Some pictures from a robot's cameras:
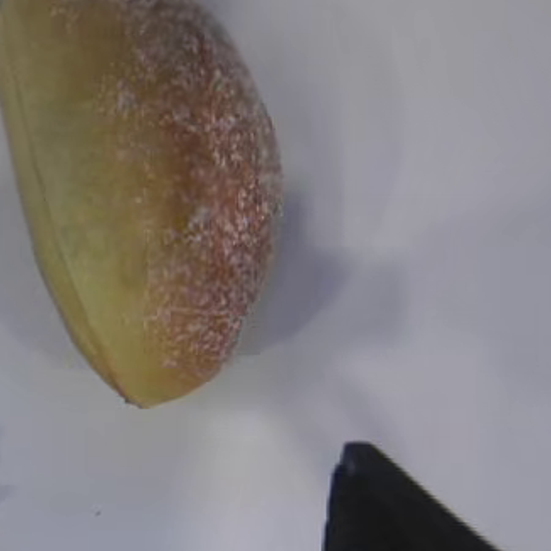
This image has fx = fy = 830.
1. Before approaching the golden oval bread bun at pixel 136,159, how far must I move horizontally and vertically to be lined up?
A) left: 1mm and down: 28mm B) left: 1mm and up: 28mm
B
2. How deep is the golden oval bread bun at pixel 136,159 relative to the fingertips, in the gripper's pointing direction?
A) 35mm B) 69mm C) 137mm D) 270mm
B
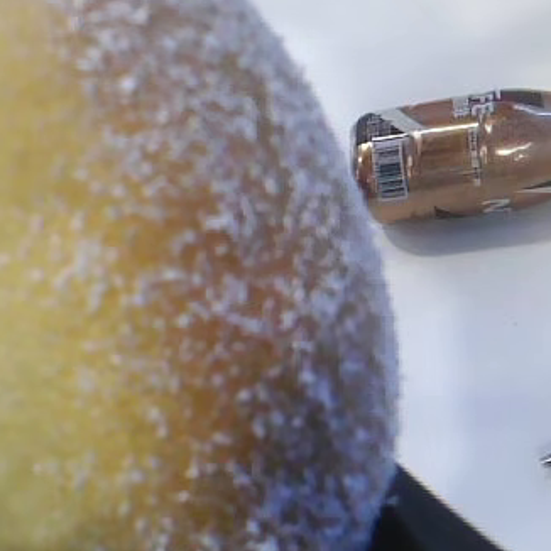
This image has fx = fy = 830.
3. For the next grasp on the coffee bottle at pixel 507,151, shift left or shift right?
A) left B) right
B
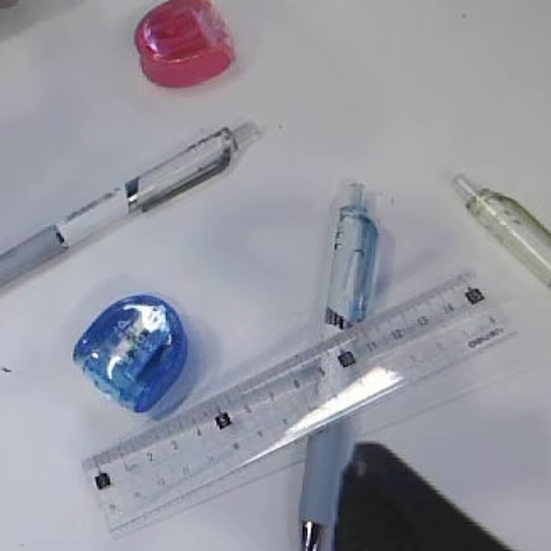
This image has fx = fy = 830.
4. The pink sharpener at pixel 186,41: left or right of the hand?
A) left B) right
B
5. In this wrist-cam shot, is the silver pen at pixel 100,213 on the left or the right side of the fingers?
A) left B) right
A
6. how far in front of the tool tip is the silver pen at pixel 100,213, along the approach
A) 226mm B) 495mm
A
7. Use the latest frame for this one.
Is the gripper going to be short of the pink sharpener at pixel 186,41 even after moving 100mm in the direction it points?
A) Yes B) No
A
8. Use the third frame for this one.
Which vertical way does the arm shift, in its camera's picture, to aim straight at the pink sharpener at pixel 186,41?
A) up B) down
A
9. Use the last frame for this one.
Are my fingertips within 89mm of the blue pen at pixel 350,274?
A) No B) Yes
A
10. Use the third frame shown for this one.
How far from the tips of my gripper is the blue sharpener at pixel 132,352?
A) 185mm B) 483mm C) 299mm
A
